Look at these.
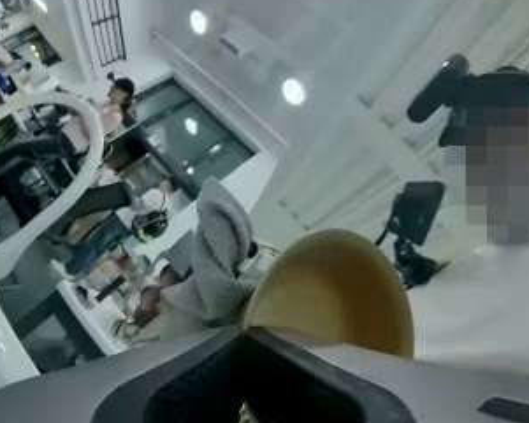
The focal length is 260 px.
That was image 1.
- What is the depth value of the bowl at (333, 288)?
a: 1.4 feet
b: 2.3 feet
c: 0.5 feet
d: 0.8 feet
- c: 0.5 feet
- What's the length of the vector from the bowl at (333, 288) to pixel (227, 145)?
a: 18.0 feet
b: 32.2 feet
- a: 18.0 feet
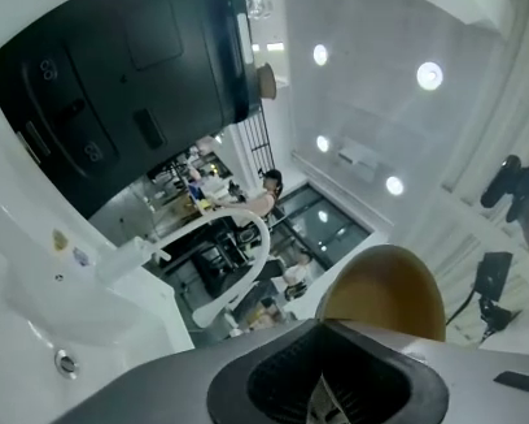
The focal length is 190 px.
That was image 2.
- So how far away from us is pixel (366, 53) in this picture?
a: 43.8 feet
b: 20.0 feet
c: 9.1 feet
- c: 9.1 feet
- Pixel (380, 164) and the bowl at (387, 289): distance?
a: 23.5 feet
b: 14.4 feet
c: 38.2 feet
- b: 14.4 feet
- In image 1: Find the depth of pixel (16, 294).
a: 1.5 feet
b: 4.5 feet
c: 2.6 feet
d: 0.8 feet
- b: 4.5 feet
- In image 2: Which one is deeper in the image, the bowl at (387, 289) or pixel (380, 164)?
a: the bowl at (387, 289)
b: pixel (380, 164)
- b: pixel (380, 164)
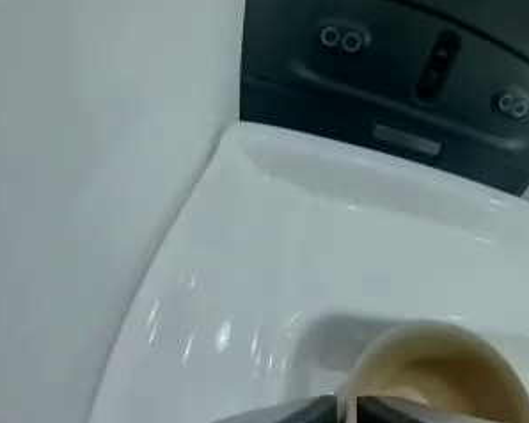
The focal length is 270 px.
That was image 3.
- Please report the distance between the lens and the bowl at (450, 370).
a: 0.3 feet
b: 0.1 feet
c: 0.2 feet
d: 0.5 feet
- a: 0.3 feet
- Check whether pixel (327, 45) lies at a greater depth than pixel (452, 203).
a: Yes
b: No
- a: Yes
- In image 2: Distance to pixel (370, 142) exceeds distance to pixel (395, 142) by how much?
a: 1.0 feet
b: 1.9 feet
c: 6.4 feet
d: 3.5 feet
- b: 1.9 feet
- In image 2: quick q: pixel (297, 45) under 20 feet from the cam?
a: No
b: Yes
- b: Yes
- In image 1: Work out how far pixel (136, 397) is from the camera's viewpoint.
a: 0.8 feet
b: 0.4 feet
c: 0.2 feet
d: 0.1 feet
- c: 0.2 feet
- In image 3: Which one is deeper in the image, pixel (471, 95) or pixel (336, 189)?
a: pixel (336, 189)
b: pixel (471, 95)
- b: pixel (471, 95)
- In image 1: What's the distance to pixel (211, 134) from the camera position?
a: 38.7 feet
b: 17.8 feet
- b: 17.8 feet
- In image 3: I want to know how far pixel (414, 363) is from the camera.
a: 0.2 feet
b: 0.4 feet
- b: 0.4 feet
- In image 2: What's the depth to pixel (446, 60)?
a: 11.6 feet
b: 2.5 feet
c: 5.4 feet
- c: 5.4 feet
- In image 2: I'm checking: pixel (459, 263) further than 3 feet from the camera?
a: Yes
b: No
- a: Yes
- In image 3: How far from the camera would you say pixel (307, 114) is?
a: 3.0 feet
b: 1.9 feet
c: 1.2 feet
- c: 1.2 feet
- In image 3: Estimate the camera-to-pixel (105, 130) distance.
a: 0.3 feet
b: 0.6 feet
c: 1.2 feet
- a: 0.3 feet
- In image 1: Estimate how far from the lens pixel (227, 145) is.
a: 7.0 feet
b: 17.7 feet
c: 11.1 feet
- b: 17.7 feet
